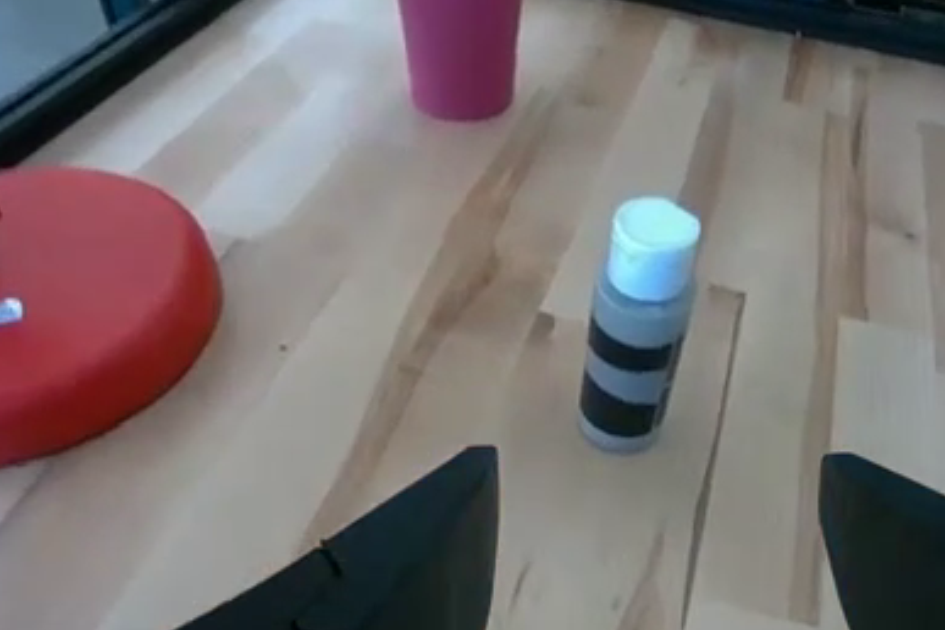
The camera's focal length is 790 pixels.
Query: What's the distance from the claw tips to the small dark paint bottle, in mm?
Result: 146 millimeters.
